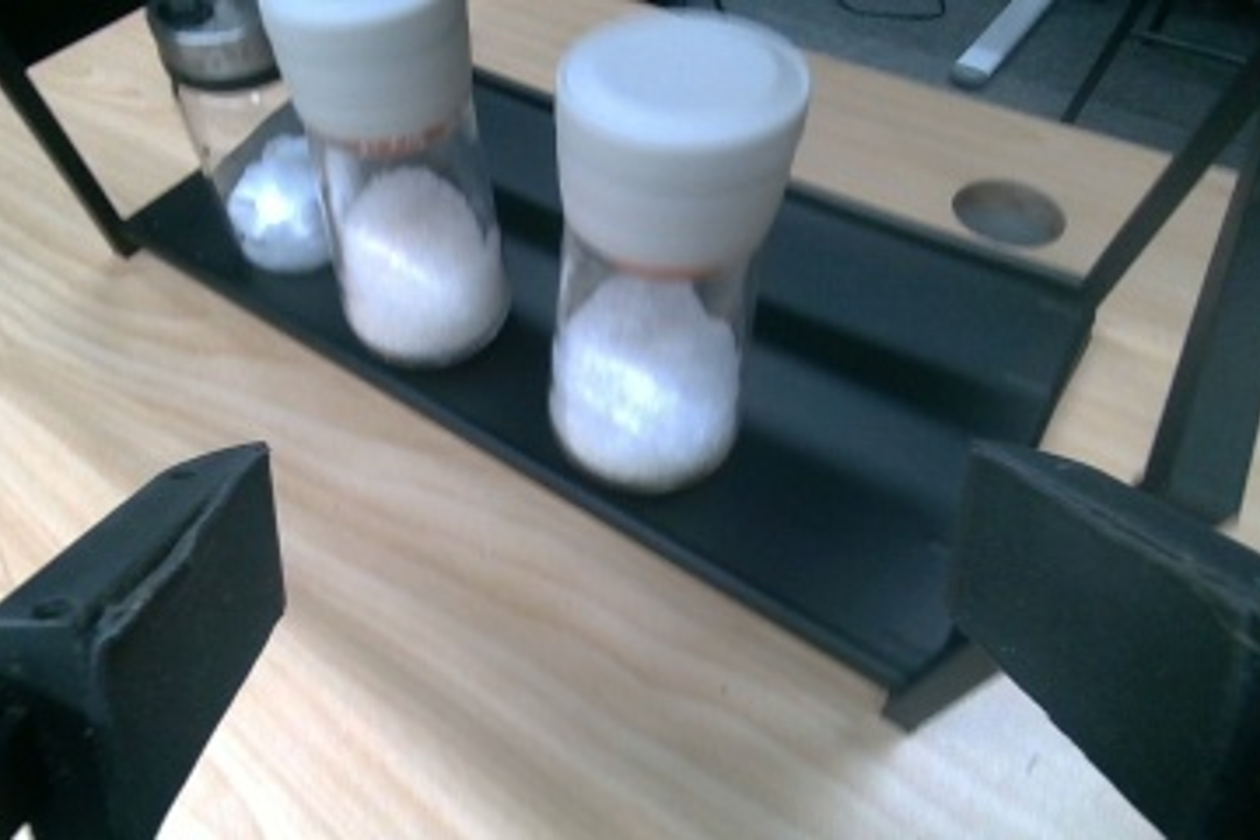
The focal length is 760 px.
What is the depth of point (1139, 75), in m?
1.574
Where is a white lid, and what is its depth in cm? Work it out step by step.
Location: (680, 85)
Endpoints: (558, 141), (796, 141)
Span in the image = 796 − 558 = 238 px
True span ≈ 5.3 cm
Distance from the camera = focal length × true span ÷ span in the image = 760 × 5.3 ÷ 238 = 16.9 cm
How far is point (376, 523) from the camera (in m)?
0.276
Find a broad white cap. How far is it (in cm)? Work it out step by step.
Location: (372, 54)
Endpoints: (281, 70), (470, 70)
Span in the image = 470 − 281 = 189 px
True span ≈ 5.2 cm
Distance from the camera = focal length × true span ÷ span in the image = 760 × 5.2 ÷ 189 = 20.9 cm
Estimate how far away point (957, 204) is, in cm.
36.8
